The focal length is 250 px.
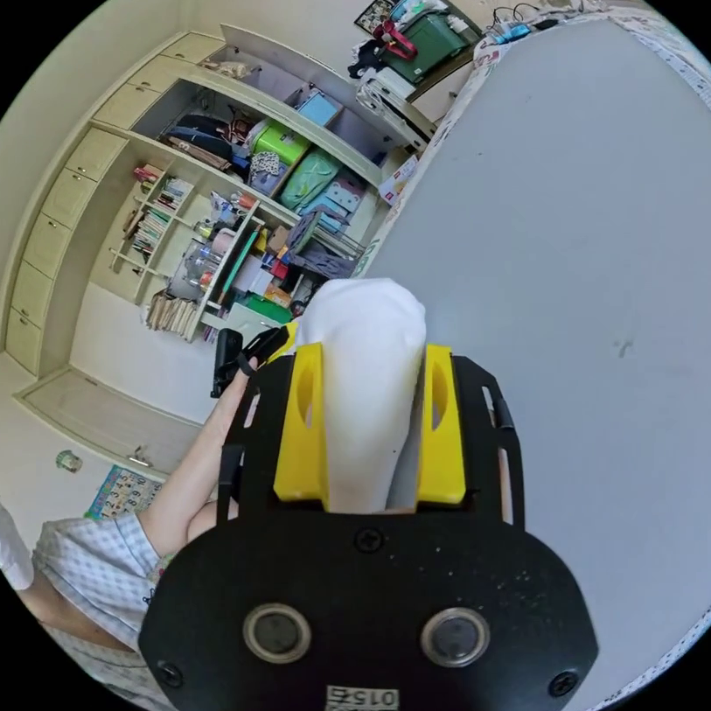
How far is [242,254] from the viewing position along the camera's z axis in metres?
1.98

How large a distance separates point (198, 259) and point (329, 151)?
4.887 feet

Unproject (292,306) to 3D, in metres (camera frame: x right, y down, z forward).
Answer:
(-0.725, -0.557, 2.768)

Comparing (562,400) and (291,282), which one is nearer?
(562,400)

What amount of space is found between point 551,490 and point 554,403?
0.140ft

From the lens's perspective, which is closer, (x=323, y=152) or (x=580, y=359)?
(x=580, y=359)

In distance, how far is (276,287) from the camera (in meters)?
2.44

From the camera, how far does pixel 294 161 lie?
1.87 m

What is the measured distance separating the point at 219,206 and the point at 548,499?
275.6 cm

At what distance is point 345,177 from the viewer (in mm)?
2219

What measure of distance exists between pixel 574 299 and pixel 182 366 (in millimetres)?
2940

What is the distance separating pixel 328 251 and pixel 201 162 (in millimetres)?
1451

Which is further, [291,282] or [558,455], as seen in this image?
[291,282]

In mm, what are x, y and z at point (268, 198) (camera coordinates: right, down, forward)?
(-797, -1394, 1905)

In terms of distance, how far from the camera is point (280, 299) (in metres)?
2.45

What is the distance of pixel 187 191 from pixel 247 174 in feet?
2.05

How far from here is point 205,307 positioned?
1940mm

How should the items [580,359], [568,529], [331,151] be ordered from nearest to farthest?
1. [568,529]
2. [580,359]
3. [331,151]

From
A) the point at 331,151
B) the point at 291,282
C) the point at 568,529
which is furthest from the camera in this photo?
the point at 291,282

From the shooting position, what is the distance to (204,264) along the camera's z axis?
1904mm

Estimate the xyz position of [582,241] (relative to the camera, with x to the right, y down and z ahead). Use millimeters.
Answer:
(148, -76, 110)

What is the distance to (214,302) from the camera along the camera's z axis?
203.3 cm

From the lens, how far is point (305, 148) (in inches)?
72.85
